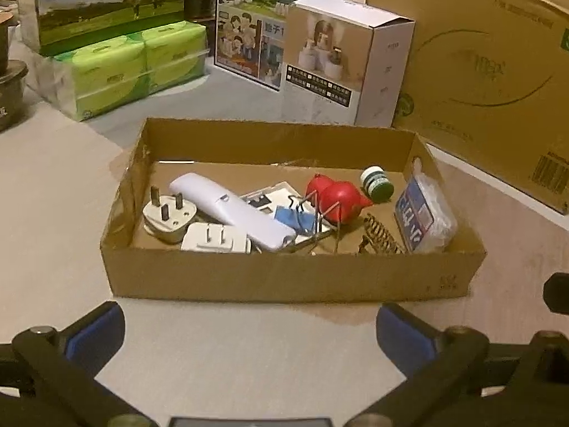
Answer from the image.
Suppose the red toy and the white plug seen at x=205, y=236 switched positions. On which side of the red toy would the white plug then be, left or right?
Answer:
right
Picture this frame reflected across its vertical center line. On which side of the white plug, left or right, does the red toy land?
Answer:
left
